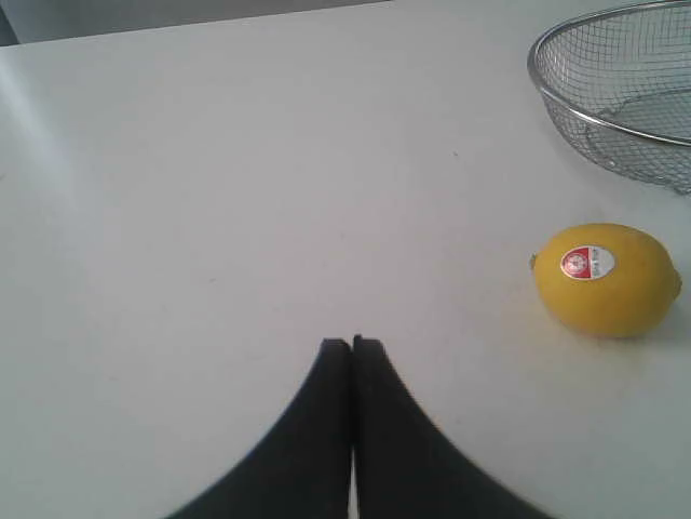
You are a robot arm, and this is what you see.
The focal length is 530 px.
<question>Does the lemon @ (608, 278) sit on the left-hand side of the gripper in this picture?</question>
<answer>No.</answer>
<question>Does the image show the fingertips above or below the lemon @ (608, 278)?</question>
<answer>Below.</answer>
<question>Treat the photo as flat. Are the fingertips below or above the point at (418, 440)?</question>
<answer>Above.</answer>
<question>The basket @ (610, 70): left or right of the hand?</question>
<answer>Right.</answer>
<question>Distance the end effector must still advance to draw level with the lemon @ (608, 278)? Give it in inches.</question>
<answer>~4.7in.</answer>
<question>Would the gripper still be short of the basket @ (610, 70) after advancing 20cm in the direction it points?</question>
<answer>Yes.</answer>
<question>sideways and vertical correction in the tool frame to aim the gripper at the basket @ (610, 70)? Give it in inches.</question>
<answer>Right by 8.6in and up by 1.7in.</answer>
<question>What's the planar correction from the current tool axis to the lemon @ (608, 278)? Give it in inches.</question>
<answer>Right by 4.6in and down by 1.2in.</answer>
